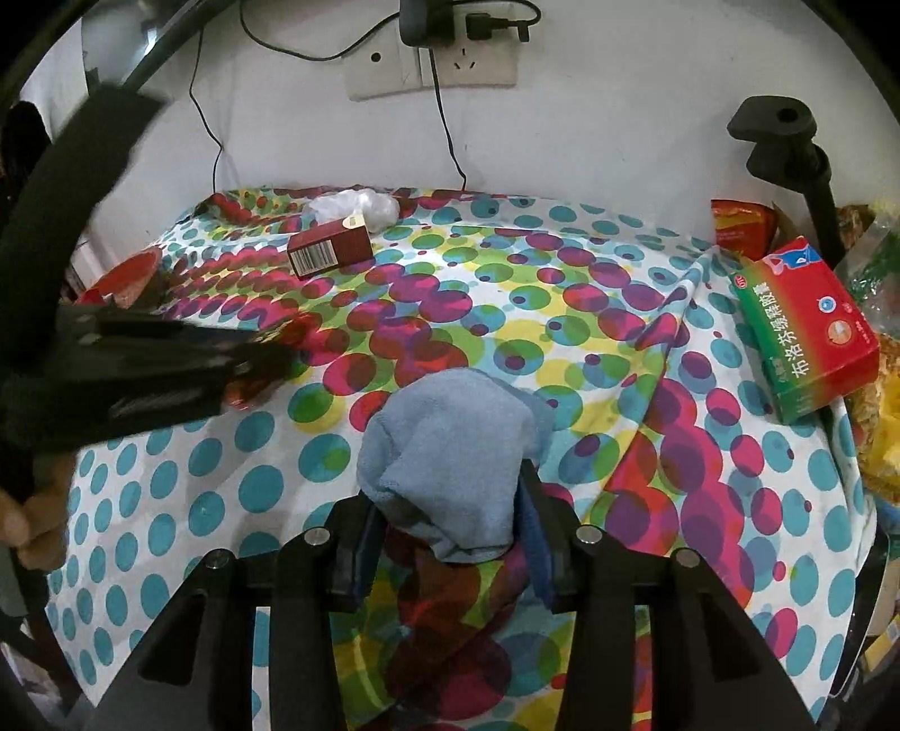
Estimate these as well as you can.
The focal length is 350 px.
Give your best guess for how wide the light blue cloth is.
About 5 centimetres.
